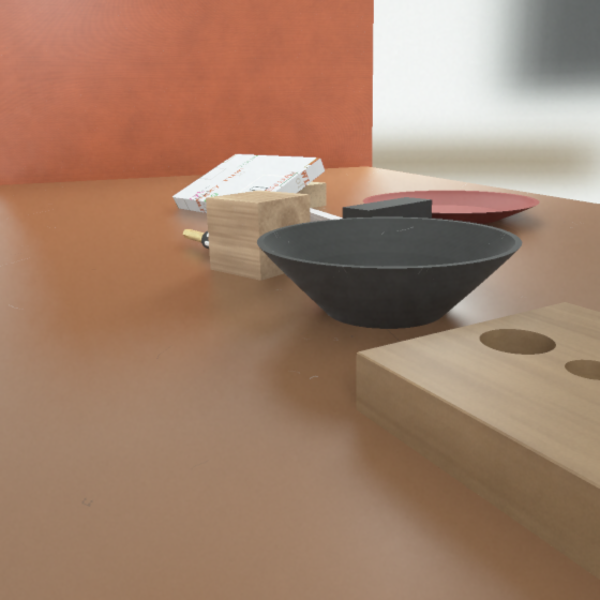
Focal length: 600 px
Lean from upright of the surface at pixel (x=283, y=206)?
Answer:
approximately 0°
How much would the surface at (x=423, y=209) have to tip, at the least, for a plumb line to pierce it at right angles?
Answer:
approximately 90°
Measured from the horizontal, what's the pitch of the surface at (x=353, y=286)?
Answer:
approximately 48°
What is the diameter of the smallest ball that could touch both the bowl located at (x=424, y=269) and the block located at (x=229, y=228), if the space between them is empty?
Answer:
approximately 3 cm
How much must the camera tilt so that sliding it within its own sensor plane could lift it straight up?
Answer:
approximately 17°
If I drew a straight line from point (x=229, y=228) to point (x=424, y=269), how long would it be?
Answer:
approximately 18 cm
